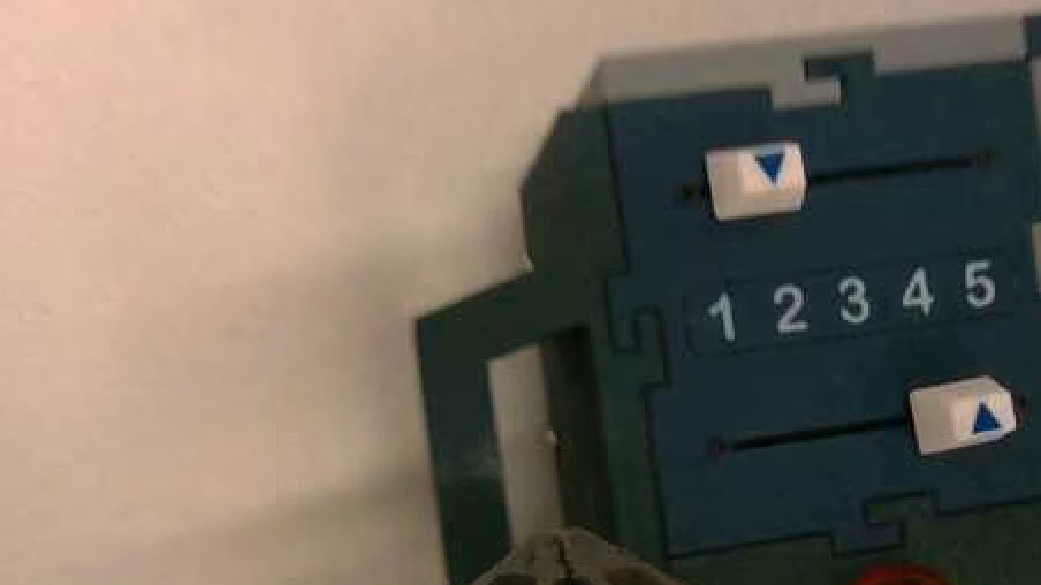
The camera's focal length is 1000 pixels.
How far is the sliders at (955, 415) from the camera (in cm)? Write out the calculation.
Actual span ≈ 2.0 cm
Endpoints: (912, 424), (1013, 404)
Apparent span = √((1013 − 912)² + (424 − 404)²) = 103 px
Distance from the camera = focal length × actual span / apparent span = 1000 × 2.0 / 103 = 19.4 cm
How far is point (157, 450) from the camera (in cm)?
28.8
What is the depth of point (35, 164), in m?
0.286
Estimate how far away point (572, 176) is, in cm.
22.0
